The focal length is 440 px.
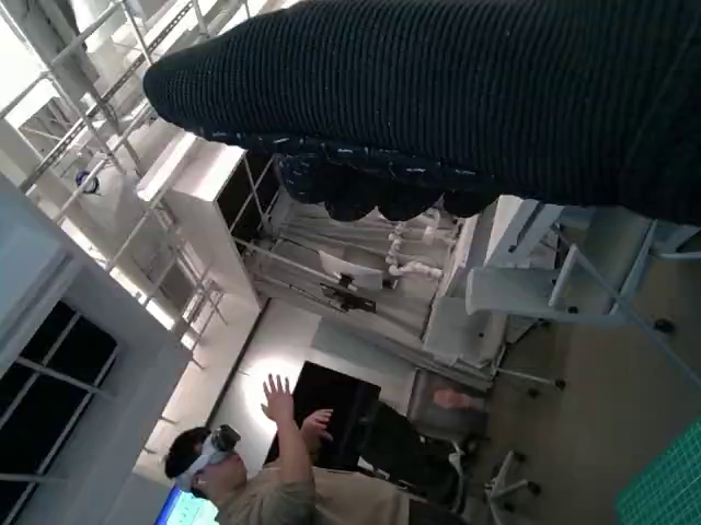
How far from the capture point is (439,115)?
7.2 centimetres

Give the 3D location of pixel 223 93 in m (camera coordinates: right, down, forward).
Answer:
(-0.024, -0.032, 0.084)

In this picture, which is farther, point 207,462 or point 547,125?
point 207,462

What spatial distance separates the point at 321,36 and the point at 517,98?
0.04 metres

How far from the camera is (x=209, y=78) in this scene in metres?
0.09

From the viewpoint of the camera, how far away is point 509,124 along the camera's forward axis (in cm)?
6.9

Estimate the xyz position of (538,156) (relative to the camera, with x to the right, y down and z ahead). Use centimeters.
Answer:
(3.0, -1.7, 7.0)

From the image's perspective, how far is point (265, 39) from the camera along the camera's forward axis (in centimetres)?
8.0

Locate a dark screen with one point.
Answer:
(346,400)

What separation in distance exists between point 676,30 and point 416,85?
0.113 feet

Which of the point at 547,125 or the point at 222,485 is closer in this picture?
the point at 547,125

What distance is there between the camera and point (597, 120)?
6.4 cm

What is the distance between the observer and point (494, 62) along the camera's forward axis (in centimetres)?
6.7

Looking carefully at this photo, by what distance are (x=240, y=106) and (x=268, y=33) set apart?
0.01 metres

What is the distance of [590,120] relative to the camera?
6.4 cm

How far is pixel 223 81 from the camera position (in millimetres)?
84

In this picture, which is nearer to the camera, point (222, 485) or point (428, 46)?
point (428, 46)
